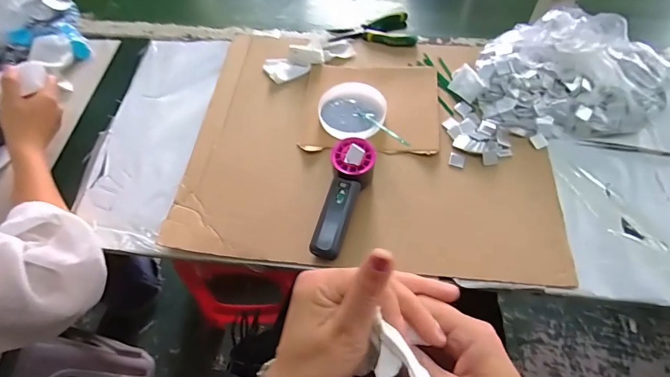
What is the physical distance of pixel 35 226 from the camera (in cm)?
44.8

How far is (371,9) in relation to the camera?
0.77 meters

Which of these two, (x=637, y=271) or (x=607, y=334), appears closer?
(x=637, y=271)

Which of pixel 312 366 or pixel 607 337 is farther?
pixel 607 337

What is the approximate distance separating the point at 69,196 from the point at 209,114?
0.23 metres

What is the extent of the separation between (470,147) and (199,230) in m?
0.39

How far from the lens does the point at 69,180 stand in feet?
1.81

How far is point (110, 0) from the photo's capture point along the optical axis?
784 millimetres

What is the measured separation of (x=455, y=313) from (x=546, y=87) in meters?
0.47

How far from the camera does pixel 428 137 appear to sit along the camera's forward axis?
1.849 feet

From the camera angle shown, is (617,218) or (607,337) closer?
(617,218)

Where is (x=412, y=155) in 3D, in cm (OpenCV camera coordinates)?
(11.1, -4.7, 55.2)

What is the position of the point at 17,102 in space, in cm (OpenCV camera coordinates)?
(-42.6, -11.6, 51.7)

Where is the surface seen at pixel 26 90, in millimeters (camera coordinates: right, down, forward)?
(-419, -133, 522)

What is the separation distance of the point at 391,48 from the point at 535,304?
91.1 cm

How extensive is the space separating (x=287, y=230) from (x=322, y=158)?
0.407 ft

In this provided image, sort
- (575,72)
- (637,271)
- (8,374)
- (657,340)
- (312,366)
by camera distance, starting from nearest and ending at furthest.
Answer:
(312,366) → (637,271) → (575,72) → (8,374) → (657,340)

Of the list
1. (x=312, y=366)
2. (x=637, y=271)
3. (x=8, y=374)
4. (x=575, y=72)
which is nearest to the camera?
(x=312, y=366)

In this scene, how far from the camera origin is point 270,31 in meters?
0.71

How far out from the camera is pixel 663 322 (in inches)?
43.59

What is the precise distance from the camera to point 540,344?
110.4cm

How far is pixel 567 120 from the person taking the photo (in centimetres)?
55.7

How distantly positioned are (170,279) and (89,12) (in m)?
0.78
